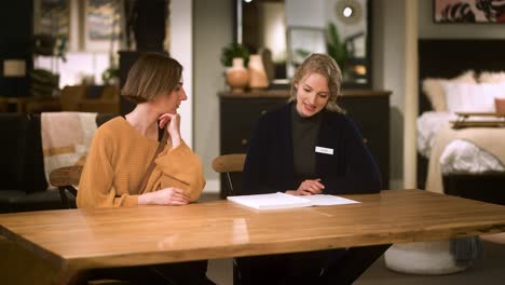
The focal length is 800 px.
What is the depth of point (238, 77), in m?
7.691
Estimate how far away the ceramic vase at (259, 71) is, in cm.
781.2
